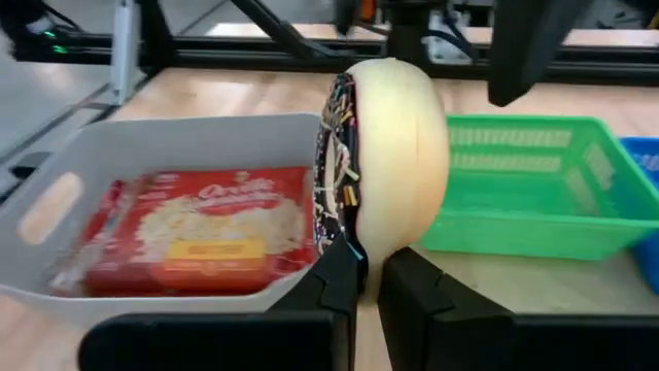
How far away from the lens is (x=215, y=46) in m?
0.527

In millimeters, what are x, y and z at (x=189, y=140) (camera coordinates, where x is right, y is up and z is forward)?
(-113, 37, 264)

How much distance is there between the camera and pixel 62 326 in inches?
8.84

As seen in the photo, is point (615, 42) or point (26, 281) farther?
point (615, 42)

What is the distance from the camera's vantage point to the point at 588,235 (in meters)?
0.206

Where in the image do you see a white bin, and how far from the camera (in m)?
[196,133], 0.261 m

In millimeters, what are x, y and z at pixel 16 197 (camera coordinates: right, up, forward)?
(-195, -6, 204)

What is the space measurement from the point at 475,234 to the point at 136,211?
0.242m

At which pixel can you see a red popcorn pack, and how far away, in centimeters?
[206,231], 21.6 centimeters

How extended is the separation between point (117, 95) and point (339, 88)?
0.458 meters

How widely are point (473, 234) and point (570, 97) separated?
28.3 cm

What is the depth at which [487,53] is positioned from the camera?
0.449m

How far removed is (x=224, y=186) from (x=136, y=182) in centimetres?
8.1

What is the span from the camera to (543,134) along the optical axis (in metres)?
0.278

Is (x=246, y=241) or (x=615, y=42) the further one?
(x=615, y=42)

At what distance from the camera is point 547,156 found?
0.287m

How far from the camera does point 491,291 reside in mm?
227

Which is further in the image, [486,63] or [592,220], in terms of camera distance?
[486,63]

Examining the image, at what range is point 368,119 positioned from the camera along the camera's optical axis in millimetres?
81

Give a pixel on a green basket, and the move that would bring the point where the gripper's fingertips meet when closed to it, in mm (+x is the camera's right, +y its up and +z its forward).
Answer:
[515,187], offset (152, 19, 184)
